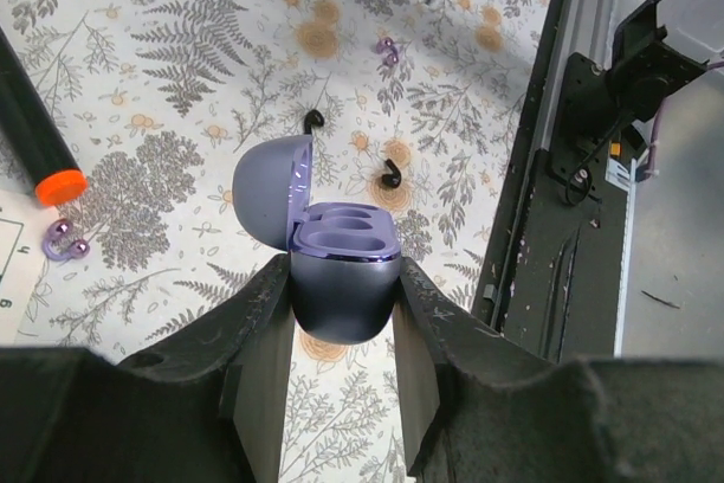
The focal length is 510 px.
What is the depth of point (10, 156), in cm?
36.6
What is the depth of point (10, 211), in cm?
35.2
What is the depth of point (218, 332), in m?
0.087
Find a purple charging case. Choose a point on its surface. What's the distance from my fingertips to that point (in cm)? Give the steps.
Where the fingertips would meet: pixel (342, 268), depth ≈ 14.9 cm
Purple charging case: pixel (338, 240), depth ≈ 12.3 cm
Ahead = object depth − fingertip depth = 12.3 − 14.9 = -2.6 cm
Right of the fingertips ≈ -0.1 cm
Down from the fingertips ≈ -1.0 cm
Straight-line distance = √(ahead² + right² + down²) = √((-2.6)² + (-0.1)² + (-1.0)²) = 2.8 cm
